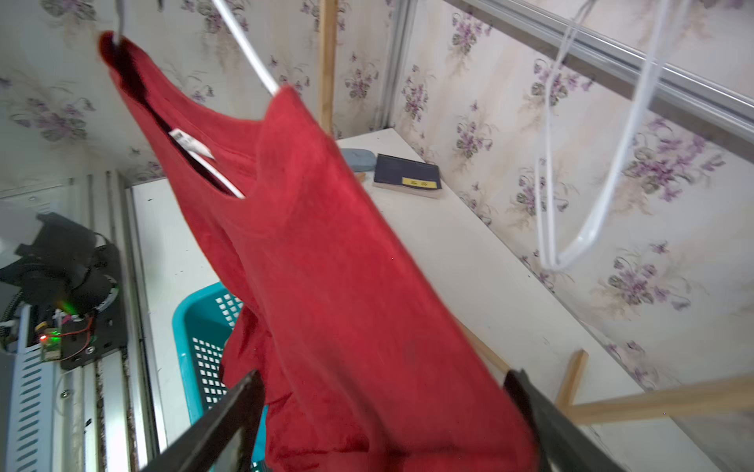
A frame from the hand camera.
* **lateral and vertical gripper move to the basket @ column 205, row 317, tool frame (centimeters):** 24.7 left, 17.4 down
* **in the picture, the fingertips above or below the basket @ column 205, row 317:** below
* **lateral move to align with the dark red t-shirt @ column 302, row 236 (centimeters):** 2.7 left
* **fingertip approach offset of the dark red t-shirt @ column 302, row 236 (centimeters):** 1.8
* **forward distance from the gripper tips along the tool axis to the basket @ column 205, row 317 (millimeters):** 219
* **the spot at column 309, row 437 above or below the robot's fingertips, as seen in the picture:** below
